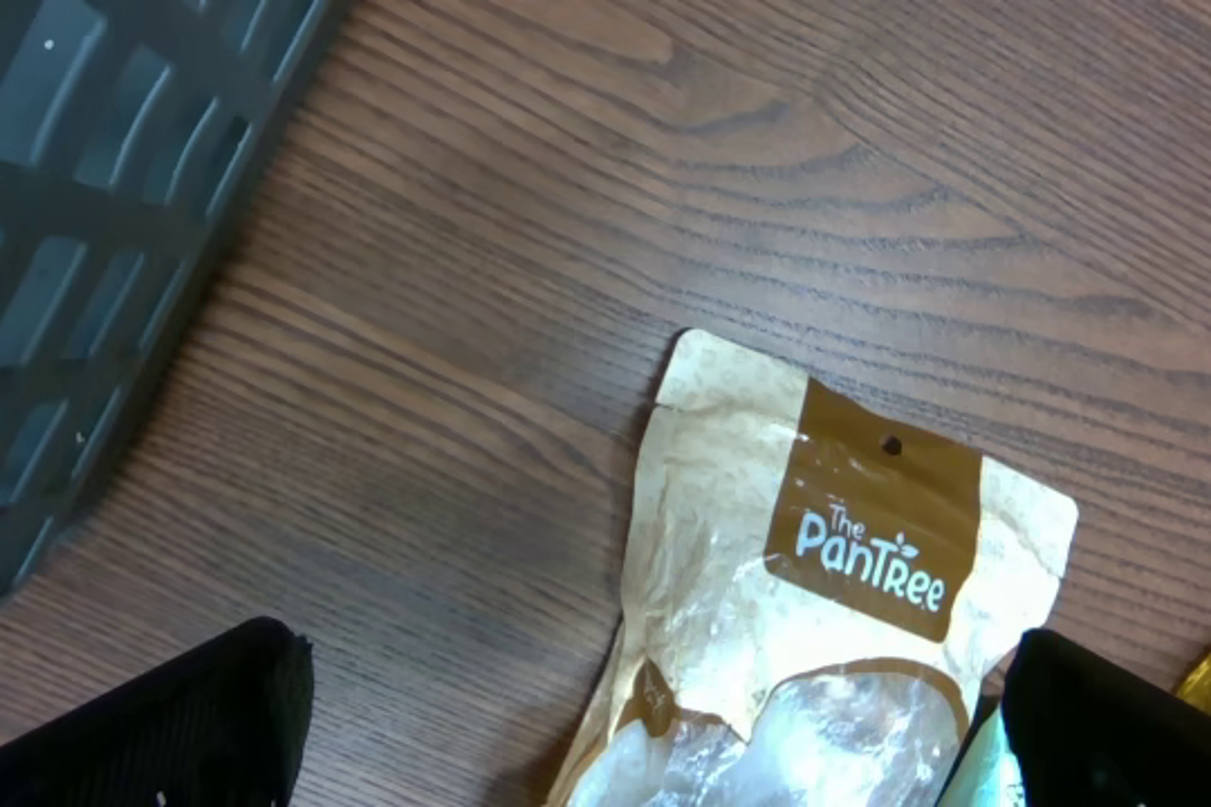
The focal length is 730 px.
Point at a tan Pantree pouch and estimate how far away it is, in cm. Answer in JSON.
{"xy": [848, 552], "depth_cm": 21.4}
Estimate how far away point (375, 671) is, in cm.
23.6
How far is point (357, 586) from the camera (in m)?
0.233
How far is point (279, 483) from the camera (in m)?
0.228
